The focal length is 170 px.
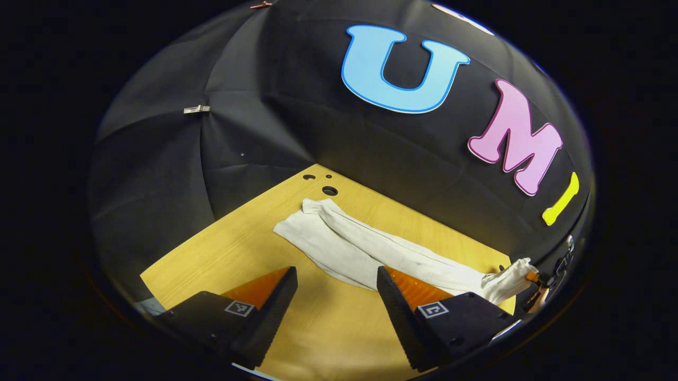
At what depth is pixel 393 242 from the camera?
414 mm

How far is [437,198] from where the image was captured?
0.499m

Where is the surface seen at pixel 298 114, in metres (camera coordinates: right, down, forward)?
(-0.139, -0.315, 0.516)

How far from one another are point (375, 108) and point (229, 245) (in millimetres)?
515

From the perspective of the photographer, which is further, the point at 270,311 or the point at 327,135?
the point at 327,135

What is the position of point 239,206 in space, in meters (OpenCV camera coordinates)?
(-0.482, 0.066, 0.724)

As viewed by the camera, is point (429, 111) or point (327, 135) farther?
point (327, 135)

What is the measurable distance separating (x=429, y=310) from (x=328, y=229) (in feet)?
1.174

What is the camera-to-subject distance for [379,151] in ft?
1.626

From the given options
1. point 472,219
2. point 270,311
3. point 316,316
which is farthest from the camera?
point 472,219

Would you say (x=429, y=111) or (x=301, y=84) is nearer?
(x=429, y=111)

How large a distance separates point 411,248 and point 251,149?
695 mm

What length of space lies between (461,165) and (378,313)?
466 millimetres

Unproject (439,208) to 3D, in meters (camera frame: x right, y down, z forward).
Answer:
(0.356, 0.057, 0.519)

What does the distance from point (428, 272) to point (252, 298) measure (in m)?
0.419

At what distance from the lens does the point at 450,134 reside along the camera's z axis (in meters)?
0.346

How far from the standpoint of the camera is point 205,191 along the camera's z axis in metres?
0.559

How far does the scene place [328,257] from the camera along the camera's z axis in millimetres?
337

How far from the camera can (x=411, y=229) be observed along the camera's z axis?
49.4cm

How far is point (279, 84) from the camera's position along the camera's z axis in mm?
440

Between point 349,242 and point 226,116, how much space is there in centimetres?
64.4

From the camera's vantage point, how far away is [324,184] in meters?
0.591

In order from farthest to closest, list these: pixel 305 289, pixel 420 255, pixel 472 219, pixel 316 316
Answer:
pixel 472 219, pixel 420 255, pixel 305 289, pixel 316 316
